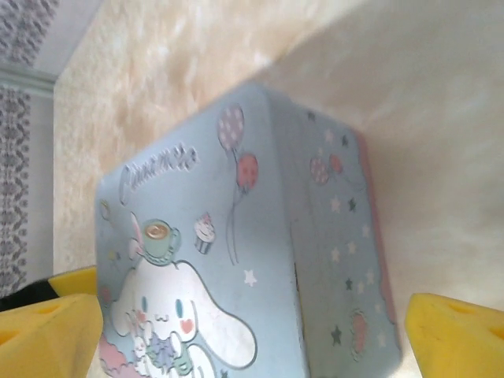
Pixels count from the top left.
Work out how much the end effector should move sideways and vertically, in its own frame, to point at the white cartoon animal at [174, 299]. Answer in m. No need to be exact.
Left by 0.04 metres and down by 0.03 metres
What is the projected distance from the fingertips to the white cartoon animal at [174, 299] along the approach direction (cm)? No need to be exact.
4 centimetres
